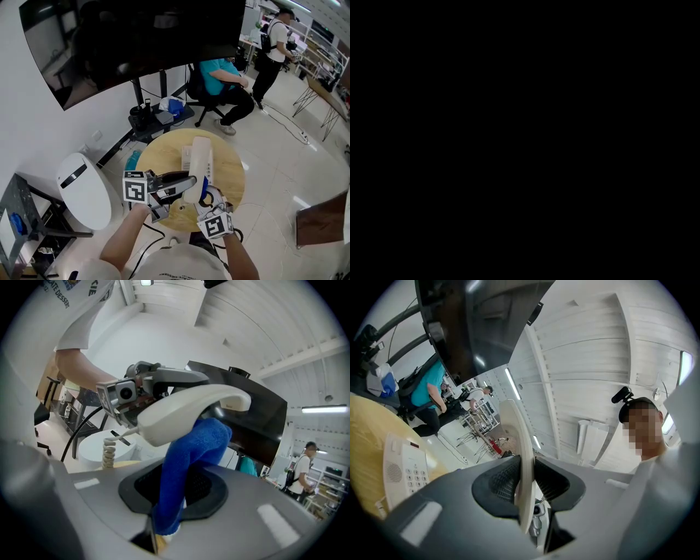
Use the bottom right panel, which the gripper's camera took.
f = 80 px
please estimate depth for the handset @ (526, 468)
Approximately 9.7 centimetres.

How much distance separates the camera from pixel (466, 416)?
Roughly 388.6 centimetres from the viewpoint.

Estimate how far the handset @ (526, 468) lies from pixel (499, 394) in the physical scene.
About 539.1 centimetres.

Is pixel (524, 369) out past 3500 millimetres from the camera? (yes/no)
no

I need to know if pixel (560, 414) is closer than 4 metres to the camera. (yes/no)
yes

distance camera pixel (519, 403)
The camera is 385.9 centimetres from pixel (519, 403).

